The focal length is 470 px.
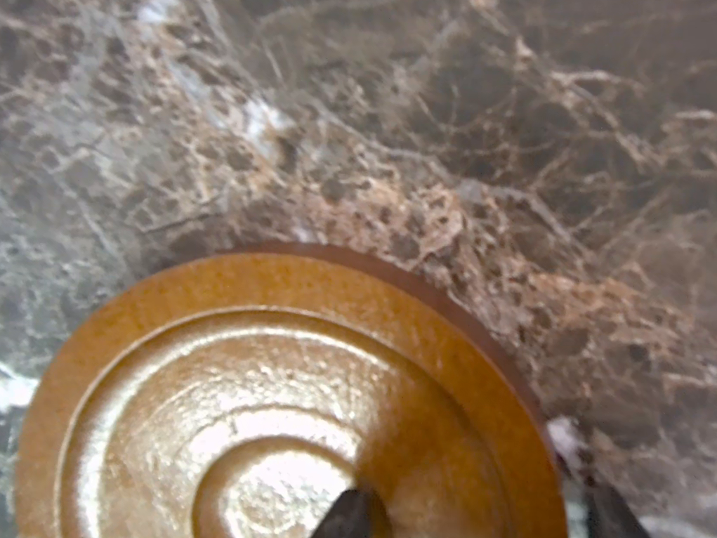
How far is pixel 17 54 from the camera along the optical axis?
4.18 inches

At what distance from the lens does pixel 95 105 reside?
10.4 centimetres

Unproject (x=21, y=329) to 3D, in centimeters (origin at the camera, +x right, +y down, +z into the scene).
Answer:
(-6.8, 1.1, 12.0)

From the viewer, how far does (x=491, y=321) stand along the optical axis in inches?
3.51

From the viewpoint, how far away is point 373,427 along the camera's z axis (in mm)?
91

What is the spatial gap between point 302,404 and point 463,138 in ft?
0.180

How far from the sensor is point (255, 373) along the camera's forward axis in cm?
9.5

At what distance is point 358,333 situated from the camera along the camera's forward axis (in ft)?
0.284

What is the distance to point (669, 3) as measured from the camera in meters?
0.068

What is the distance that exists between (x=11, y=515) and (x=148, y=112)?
0.094 metres

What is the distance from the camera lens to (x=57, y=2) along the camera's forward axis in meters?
0.102

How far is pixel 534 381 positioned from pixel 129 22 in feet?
0.323

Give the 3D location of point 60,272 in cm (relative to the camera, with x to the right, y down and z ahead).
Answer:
(-5.8, 0.0, 11.4)

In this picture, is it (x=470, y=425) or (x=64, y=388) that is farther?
(x=64, y=388)

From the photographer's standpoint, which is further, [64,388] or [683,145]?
[64,388]

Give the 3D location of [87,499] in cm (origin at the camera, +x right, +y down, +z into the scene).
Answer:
(-5.1, 4.2, 11.1)

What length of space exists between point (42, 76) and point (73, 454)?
6.8 cm

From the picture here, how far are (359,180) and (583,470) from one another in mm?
70

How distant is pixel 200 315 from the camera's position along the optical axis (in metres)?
0.094

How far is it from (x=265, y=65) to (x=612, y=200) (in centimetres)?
6.8
